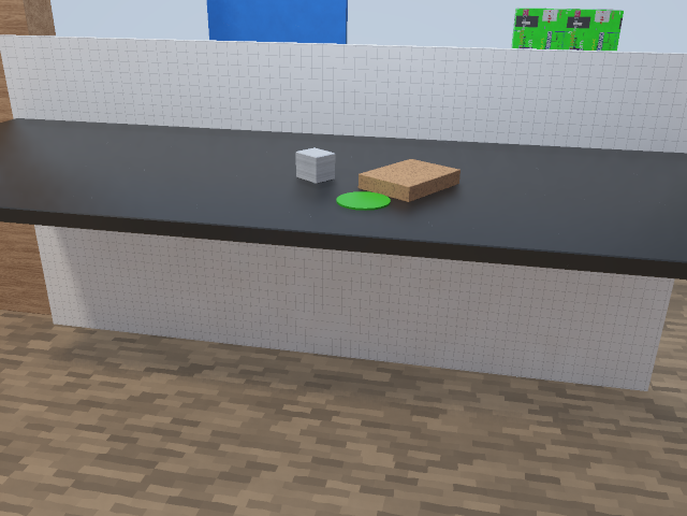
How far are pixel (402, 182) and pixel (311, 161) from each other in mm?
Around 200mm.
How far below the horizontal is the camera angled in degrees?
Around 23°.
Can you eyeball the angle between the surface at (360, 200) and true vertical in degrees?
Around 90°.
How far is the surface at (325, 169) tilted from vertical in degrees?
Around 0°.
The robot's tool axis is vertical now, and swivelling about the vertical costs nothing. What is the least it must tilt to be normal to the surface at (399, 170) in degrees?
Around 0°.
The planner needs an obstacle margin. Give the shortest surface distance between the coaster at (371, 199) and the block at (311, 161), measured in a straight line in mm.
Around 96mm.
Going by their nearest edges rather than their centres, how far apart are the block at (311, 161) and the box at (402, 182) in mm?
Around 78mm.
